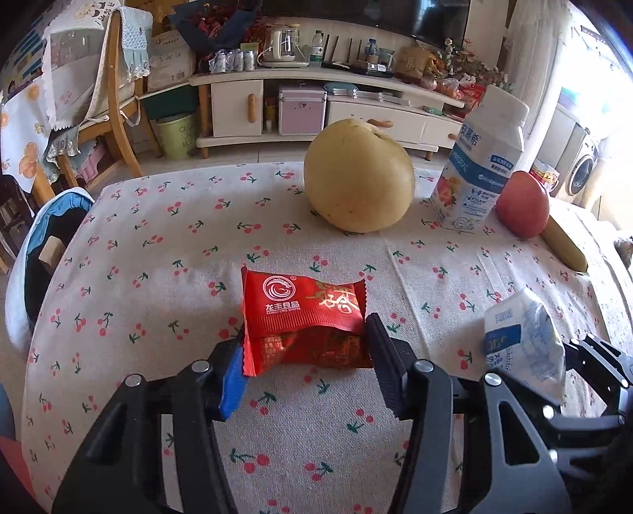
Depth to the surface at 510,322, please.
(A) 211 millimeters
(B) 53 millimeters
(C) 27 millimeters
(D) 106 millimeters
(D) 106 millimeters
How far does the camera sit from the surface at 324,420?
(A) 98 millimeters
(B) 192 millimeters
(A) 98 millimeters
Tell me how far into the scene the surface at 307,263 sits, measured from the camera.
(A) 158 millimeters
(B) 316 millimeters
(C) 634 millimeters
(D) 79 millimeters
(A) 158 millimeters
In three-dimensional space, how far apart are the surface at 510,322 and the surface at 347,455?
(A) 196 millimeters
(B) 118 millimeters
(B) 118 millimeters
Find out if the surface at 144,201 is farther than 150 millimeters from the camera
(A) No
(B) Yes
(B) Yes
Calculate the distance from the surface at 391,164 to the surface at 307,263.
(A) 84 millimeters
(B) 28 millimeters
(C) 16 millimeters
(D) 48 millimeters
(A) 84 millimeters
